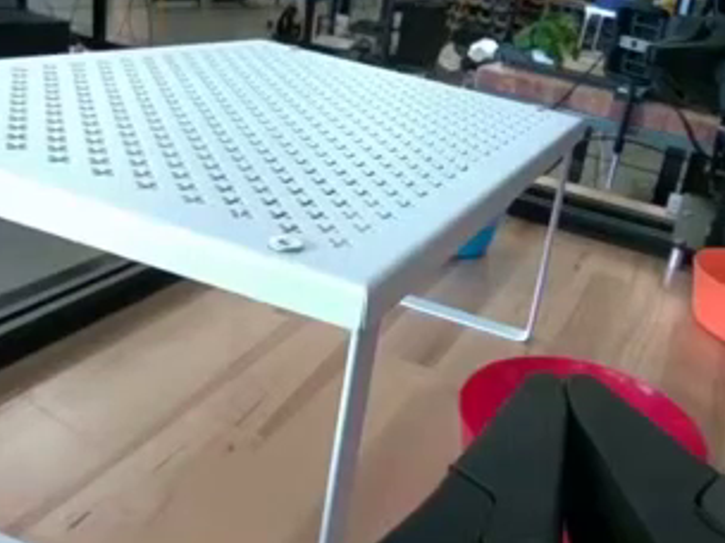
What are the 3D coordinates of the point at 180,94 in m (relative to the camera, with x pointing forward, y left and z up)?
(0.374, 0.081, 0.081)

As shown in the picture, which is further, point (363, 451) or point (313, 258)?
point (363, 451)

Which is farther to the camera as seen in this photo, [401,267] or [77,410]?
[77,410]

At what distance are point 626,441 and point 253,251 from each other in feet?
0.51

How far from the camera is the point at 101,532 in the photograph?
0.34 metres

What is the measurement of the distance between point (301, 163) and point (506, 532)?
250mm

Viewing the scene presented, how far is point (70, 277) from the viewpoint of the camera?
0.52m

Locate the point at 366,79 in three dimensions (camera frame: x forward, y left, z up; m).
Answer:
(0.475, -0.004, 0.116)

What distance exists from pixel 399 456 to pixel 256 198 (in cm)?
19.4

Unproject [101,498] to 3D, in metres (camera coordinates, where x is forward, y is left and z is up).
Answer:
(0.361, 0.112, -0.100)

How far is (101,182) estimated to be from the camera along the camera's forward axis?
254mm

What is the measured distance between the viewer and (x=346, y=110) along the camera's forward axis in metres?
0.39

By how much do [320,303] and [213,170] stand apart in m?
0.09

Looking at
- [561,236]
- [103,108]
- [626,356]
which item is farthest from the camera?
[561,236]

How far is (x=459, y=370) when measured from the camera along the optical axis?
0.48 meters

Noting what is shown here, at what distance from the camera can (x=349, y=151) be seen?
329mm

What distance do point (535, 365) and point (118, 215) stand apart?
24.9cm

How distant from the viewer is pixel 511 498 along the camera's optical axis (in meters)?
0.07

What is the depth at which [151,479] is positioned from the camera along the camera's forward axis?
375 mm

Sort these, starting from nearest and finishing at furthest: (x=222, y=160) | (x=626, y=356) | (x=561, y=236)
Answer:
(x=222, y=160)
(x=626, y=356)
(x=561, y=236)

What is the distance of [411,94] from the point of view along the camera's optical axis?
1.503 feet

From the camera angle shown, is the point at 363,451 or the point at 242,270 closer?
the point at 242,270

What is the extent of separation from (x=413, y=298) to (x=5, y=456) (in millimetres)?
270
